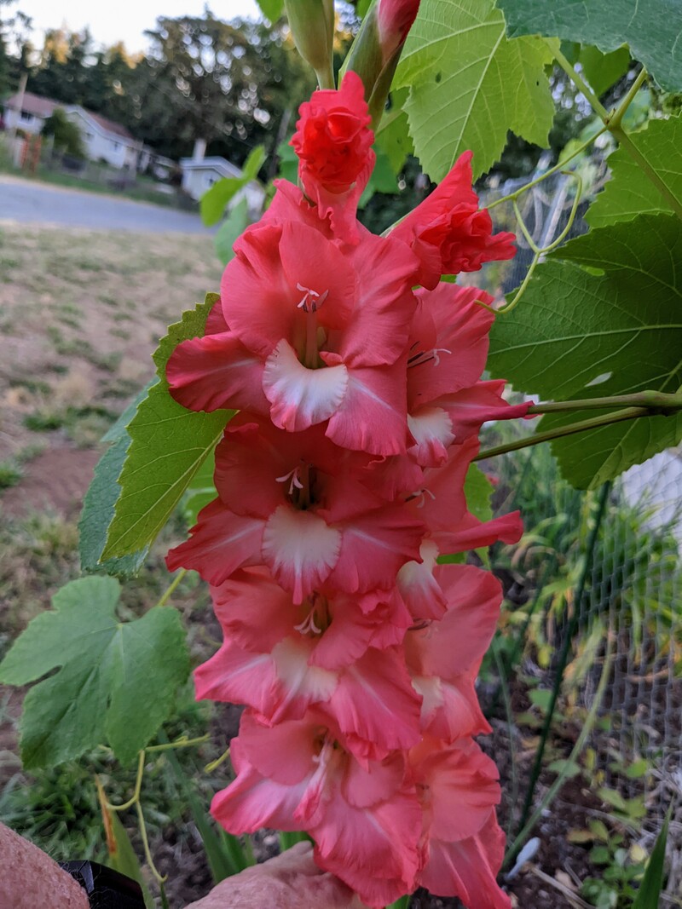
Query: Does the red flower bud at top located at 335,152 measure less than 10 millimeters from side to side? (yes/no)
Result: no
Query: How wide is the green stem located at 564,431, for grasping purposes? A rough figure will do. Answer in a sentence.
Result: The estimated width of the green stem located at 564,431 is 4 millimeters.
Query: Need the red flower bud at top located at 335,152's length. A rough figure will do. Answer in a sentence.
Result: Lengthwise, the red flower bud at top located at 335,152 comes in at around 69 millimeters.
Query: What's the depth of the green stem located at 564,431 in this frame? A rough figure will do. Answer in a sentence.
Result: Relative to the camera, the green stem located at 564,431 sits at a depth of 435 millimeters.
